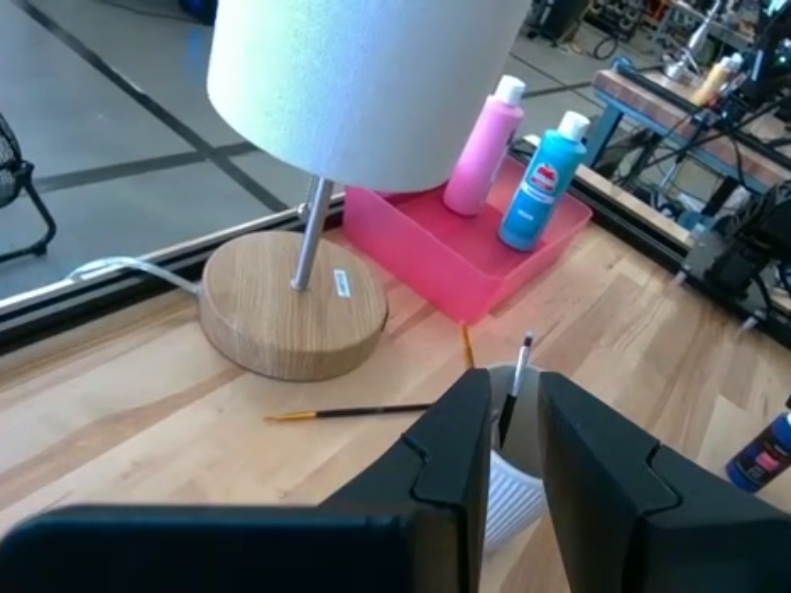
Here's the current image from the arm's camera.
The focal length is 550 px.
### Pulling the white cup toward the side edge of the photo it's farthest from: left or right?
left

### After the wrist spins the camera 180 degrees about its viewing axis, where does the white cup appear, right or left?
left

